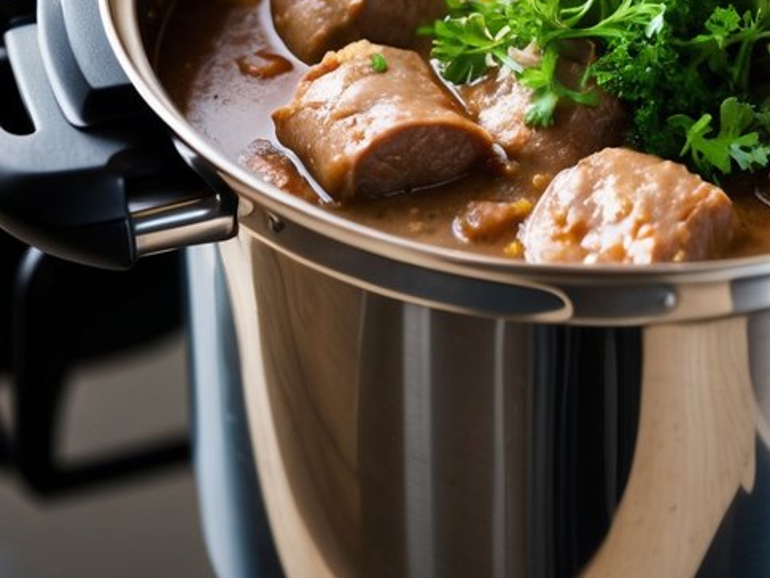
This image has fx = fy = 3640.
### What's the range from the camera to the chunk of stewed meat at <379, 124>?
Somewhere near 78.5 centimeters.

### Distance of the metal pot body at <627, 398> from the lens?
71.3 centimeters from the camera.

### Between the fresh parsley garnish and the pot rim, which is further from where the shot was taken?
The fresh parsley garnish, it's more distant.

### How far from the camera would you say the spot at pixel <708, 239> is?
I'd estimate 76.3 centimeters.

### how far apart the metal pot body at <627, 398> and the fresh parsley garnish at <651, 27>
I get 10.8 centimeters.

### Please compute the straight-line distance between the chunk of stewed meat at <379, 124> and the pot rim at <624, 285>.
It's about 11.9 centimeters.

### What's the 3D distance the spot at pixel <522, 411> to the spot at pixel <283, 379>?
My estimate is 5.9 centimeters.

